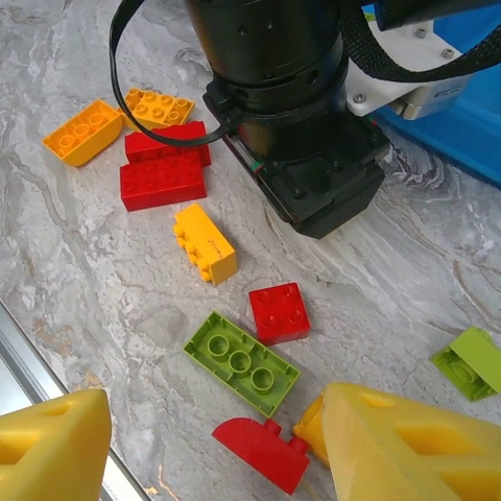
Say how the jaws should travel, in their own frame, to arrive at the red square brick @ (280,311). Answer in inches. 1.6 inches right; 2.7 inches down; 5.6 inches forward
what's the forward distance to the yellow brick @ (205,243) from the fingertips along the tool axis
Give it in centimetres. 17.2 centimetres
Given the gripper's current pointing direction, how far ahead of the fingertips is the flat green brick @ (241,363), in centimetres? 12.0 centimetres
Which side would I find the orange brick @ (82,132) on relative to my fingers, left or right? left
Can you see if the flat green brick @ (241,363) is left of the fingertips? no
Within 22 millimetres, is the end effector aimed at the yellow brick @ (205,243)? no
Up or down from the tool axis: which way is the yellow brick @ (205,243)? down
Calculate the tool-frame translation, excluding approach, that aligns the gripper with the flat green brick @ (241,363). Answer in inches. 0.7 inches right; 3.6 inches down
